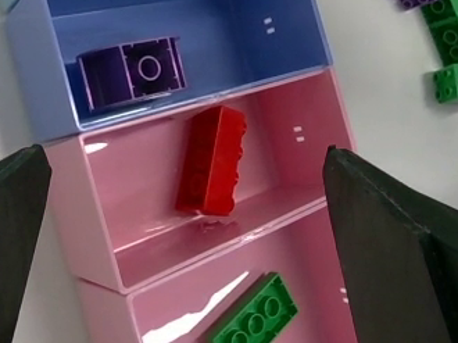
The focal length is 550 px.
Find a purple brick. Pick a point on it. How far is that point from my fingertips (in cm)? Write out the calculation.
Where the fingertips would meet: at (183, 161), depth ≈ 14.9 cm
Purple brick: at (129, 72), depth ≈ 29.9 cm
Forward = object depth - fingertip depth = 29.9 - 14.9 = 15.0 cm
Right of the fingertips ≈ -3.6 cm
Down from the fingertips ≈ -3.0 cm
Distance = sqrt(forward^2 + right^2 + down^2) = sqrt(15.0^2 + (-3.6)^2 + (-3.0)^2) = 15.7 cm
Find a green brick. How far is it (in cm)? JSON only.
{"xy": [253, 322], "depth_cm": 34.6}
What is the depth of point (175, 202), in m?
0.338
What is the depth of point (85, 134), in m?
0.242
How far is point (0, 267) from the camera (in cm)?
11.7
